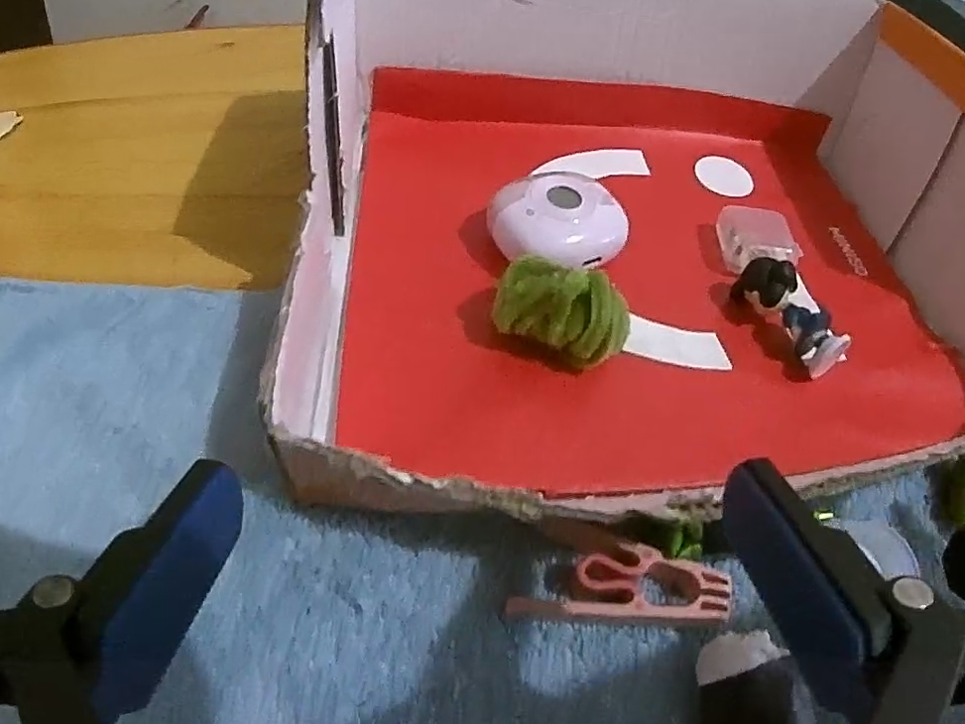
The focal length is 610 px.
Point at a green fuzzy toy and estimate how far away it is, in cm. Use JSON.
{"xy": [570, 309], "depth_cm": 18.6}
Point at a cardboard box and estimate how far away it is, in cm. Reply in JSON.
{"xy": [928, 144], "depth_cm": 23.3}
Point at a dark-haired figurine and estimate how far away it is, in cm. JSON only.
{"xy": [769, 283], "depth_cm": 21.3}
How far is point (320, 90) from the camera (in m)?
0.182
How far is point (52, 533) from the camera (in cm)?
14.1
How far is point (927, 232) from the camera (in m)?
0.238
